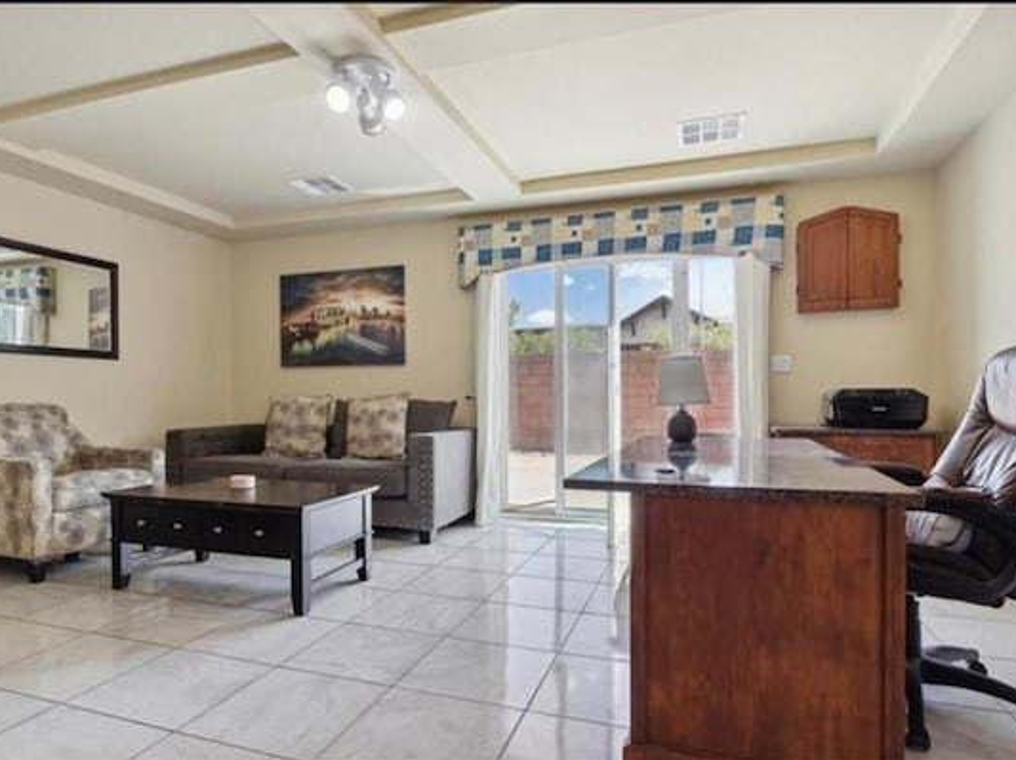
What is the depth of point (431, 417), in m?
4.578
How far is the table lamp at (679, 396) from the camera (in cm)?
270.3
